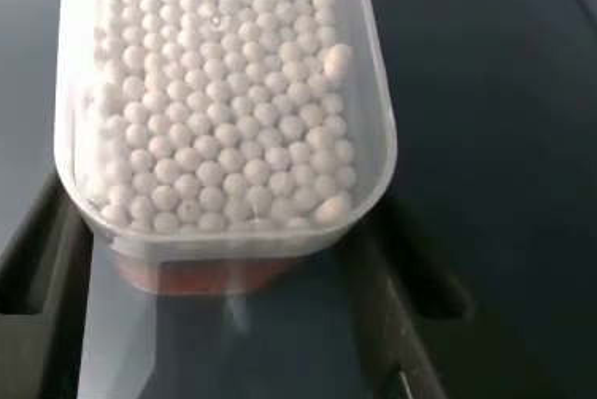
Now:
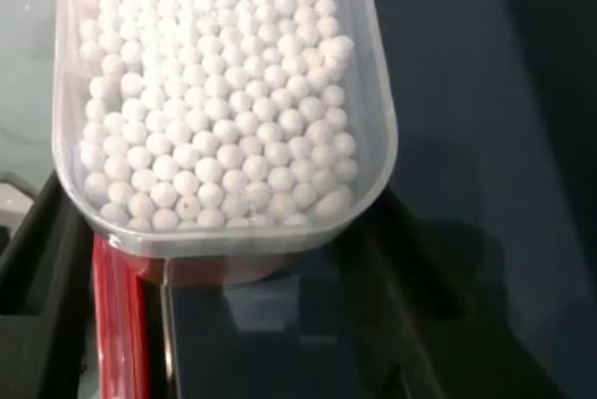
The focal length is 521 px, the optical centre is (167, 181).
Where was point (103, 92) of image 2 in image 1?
moved
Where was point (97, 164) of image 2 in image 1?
moved
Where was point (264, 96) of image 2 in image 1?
moved
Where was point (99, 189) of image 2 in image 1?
moved
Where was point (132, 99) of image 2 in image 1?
moved
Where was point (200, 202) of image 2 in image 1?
moved
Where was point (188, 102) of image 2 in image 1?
moved
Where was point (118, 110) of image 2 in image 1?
moved
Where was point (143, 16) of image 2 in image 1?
moved
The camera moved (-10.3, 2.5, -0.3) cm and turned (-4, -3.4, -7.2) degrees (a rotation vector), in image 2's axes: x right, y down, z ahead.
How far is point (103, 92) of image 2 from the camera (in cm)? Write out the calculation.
In image 1: it moved, so can't triangulate
Estimated depth ~ 9.9 cm
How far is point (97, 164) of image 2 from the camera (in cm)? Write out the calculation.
In image 1: it moved, so can't triangulate
Estimated depth ~ 9.5 cm
